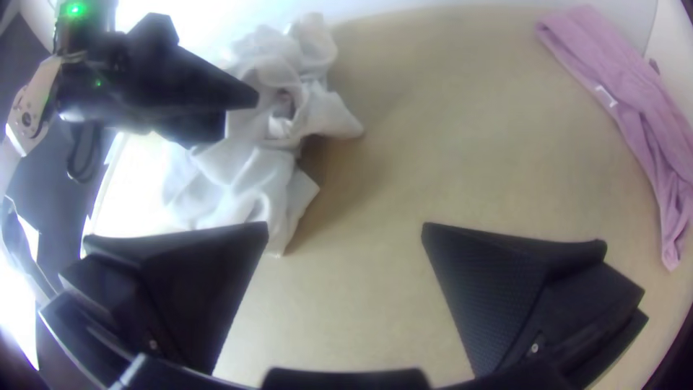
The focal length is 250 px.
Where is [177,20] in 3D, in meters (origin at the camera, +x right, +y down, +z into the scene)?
(-0.460, -0.392, 0.466)

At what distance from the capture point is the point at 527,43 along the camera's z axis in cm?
20.5

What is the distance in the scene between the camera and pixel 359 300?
15.8 centimetres

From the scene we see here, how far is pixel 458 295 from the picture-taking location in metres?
0.073

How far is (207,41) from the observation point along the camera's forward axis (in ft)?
1.767

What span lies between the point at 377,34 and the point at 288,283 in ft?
1.006

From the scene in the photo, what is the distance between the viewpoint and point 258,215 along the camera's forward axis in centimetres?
16.8

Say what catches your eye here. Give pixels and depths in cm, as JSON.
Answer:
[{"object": "shirt", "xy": [245, 174], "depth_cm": 17.1}]

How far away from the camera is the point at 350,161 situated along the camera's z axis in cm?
21.6

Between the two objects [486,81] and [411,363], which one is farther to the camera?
[486,81]

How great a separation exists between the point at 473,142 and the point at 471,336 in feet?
0.510

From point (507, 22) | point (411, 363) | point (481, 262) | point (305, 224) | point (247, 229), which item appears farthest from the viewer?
point (507, 22)

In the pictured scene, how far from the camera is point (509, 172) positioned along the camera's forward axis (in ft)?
0.524

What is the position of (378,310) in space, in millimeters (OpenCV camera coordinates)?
(22, 100, 150)

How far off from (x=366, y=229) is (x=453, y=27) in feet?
0.855

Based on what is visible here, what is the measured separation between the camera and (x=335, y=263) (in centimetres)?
17.8

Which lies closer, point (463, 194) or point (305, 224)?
point (463, 194)

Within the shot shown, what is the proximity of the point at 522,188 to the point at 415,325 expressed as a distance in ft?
0.407
